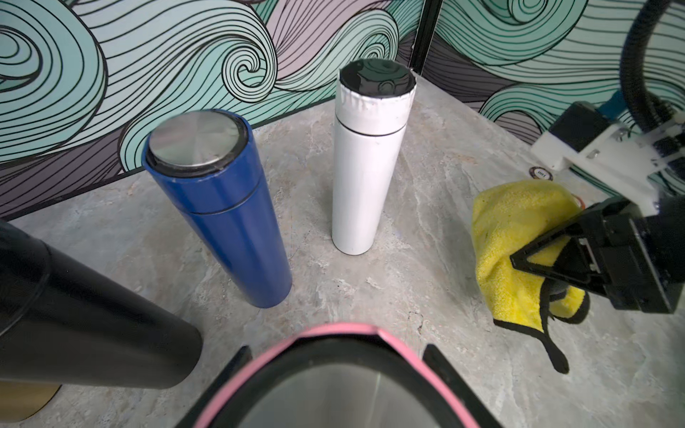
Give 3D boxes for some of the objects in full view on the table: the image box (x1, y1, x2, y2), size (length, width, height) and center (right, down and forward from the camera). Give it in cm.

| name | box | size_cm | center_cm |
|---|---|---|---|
| blue bottle | [143, 109, 292, 308] | [5.9, 5.6, 22.6] | [-8.8, 2.8, 22.9] |

